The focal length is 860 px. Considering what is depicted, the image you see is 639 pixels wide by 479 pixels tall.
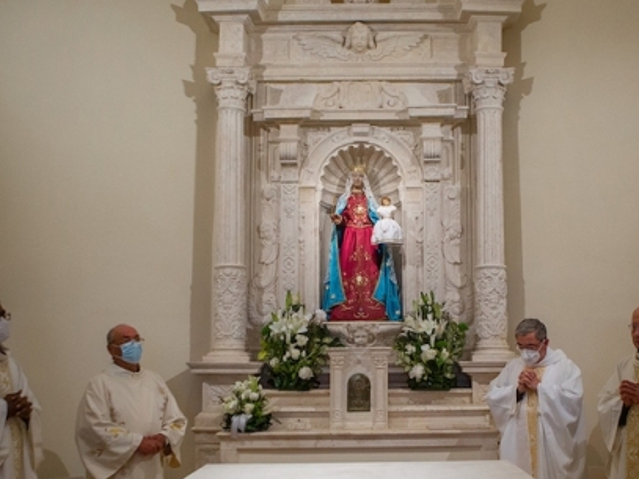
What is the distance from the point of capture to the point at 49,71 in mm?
7729

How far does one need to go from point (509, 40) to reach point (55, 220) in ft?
14.4

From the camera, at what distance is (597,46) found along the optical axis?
7.81 meters

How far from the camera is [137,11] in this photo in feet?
26.8

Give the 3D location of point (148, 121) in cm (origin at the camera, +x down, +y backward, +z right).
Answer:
(-106, -807, -153)

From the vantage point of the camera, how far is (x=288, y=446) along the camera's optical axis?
651cm

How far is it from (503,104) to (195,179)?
114 inches

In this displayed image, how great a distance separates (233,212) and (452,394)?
98.2 inches

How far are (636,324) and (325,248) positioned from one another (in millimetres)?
3310

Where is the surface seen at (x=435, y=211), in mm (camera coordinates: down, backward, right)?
(-257, -7831, 1063)

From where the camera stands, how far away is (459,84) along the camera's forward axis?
26.2 feet

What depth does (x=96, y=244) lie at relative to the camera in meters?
7.70

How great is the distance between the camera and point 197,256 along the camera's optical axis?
804 centimetres

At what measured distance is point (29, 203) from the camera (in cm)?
747

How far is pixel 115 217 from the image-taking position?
7.81 meters

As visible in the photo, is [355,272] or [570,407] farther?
[355,272]

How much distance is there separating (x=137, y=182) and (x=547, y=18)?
159 inches

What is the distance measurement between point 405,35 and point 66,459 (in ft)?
15.7

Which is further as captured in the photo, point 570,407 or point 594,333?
point 594,333

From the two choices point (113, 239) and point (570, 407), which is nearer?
point (570, 407)

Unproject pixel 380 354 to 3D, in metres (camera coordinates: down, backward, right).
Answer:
(0.91, -6.80, 0.49)
